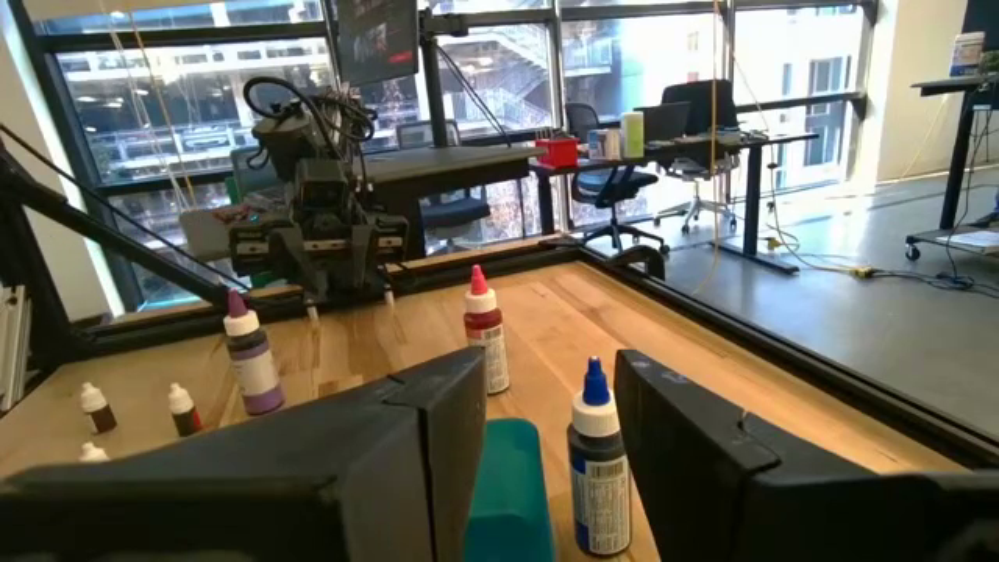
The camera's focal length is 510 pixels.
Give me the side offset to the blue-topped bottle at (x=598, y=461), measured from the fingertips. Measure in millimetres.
36 mm to the right, approximately.
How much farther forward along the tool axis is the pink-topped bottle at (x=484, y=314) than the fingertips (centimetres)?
I'd say 31.0 cm.
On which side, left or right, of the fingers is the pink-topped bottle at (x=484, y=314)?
Pretty sure it's left.
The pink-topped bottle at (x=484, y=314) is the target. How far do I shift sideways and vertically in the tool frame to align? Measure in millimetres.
Shift 33 mm to the left and 127 mm down.
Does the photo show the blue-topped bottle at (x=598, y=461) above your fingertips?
No.
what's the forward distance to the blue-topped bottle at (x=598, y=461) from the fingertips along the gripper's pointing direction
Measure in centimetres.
12.2 cm or so.
